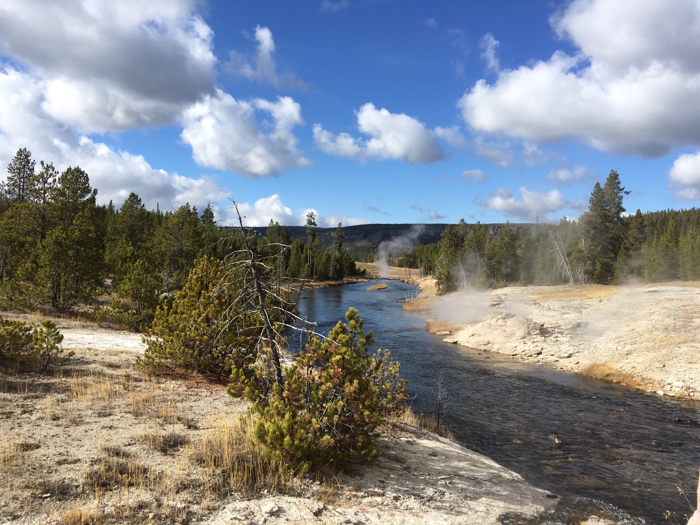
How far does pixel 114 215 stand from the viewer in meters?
73.1

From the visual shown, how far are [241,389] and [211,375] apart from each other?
202 inches

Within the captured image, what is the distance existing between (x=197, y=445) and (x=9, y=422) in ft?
11.1

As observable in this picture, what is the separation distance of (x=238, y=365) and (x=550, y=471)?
28.8 feet

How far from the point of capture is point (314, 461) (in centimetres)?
723

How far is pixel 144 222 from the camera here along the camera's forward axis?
182 ft

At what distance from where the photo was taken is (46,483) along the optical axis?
221 inches

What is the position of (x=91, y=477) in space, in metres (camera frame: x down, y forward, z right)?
(3.17, 5.90, -3.81)

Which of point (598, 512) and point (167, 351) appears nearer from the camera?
point (598, 512)

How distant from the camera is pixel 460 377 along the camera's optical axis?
19.7 meters

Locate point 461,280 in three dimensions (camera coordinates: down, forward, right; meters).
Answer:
(3.02, 65.62, 18.31)

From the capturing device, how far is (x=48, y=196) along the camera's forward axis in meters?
27.4

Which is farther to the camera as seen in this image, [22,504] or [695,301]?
[695,301]

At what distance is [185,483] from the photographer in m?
6.20

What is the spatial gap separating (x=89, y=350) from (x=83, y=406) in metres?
5.94

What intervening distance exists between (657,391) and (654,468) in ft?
31.9

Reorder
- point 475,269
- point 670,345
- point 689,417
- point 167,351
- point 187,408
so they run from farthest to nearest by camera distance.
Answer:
point 475,269
point 670,345
point 689,417
point 167,351
point 187,408

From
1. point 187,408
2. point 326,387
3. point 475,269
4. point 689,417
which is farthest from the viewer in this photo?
point 475,269

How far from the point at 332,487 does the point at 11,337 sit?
873 cm

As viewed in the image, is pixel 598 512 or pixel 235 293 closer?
pixel 598 512

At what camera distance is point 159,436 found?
24.2ft

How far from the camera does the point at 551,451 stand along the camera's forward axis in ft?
37.3

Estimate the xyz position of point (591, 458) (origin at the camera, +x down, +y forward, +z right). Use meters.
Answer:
(5.35, 10.93, 6.59)
